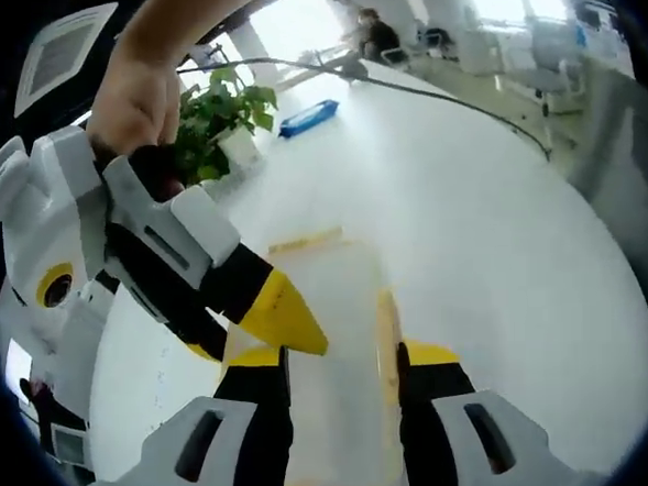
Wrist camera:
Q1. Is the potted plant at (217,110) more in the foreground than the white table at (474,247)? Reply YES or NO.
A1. NO.

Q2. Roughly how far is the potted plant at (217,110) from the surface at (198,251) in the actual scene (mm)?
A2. 483 mm.

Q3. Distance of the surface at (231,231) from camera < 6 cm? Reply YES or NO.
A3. NO.

